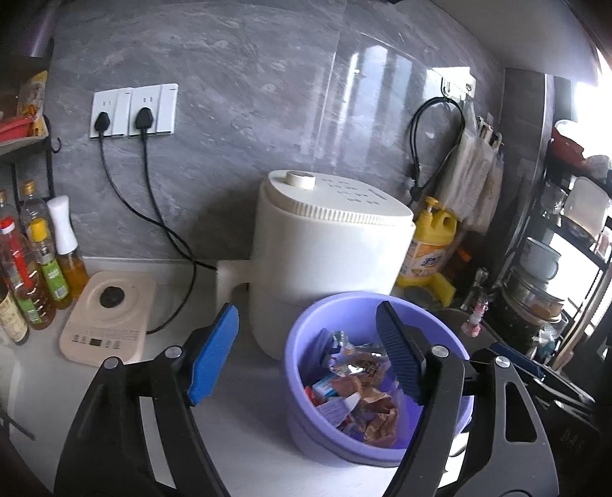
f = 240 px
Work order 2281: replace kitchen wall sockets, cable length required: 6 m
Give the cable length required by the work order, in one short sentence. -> The work order requires 6 m of cable.
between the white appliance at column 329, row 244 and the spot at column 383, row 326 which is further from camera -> white appliance at column 329, row 244
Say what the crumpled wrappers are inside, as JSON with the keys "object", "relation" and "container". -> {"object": "crumpled wrappers", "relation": "in", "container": "purple bin"}
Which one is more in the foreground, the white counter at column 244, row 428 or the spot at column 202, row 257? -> white counter at column 244, row 428
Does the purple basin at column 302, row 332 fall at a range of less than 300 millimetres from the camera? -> Yes
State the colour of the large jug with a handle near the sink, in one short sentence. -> The jug is yellow.
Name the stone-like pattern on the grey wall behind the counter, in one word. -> Marbled
